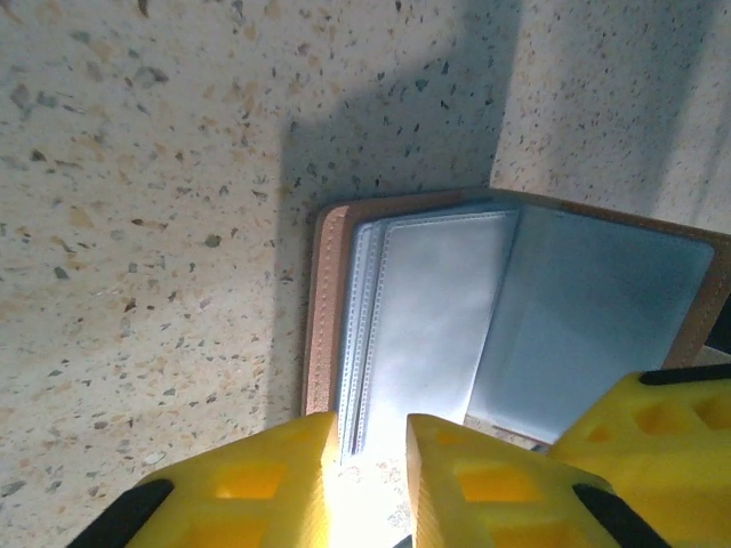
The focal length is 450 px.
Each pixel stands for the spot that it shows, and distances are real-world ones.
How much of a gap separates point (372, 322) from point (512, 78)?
0.093m

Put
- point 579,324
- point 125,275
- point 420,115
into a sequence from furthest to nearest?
point 579,324, point 420,115, point 125,275

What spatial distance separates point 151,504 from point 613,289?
149mm

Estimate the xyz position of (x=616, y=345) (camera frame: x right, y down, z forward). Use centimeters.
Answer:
(8.9, 2.5, 15.6)

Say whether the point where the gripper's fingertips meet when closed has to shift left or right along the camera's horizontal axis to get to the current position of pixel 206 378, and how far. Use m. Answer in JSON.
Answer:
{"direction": "left", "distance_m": 0.044}

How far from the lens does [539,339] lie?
0.552 ft

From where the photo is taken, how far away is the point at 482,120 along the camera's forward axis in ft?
0.478

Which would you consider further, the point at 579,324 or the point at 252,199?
the point at 579,324

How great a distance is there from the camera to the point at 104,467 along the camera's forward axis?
11.1 cm

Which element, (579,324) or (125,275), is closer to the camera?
(125,275)

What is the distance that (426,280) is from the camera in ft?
0.474

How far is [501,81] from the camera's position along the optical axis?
14.4 cm

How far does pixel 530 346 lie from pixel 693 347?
52 mm

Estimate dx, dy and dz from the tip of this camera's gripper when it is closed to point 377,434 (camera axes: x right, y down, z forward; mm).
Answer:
(3, 25, 71)

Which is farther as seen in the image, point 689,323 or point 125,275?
point 689,323

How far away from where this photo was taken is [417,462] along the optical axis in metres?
0.073

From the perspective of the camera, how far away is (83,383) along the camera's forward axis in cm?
9.9

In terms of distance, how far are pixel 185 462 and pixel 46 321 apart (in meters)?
0.046

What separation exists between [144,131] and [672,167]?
0.296 m

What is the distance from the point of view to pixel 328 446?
0.077 metres

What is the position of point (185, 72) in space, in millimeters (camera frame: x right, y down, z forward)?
(-35, -40, 87)

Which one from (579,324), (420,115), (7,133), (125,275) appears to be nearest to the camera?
(7,133)

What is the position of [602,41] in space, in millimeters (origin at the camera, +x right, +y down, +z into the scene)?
(91, -89, 170)

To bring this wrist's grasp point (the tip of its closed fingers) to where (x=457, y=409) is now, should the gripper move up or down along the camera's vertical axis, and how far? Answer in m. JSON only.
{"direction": "down", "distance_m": 0.023}

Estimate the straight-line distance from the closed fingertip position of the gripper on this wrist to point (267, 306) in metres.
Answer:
0.048

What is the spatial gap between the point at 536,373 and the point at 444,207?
0.257 ft

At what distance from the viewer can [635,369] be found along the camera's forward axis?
155mm
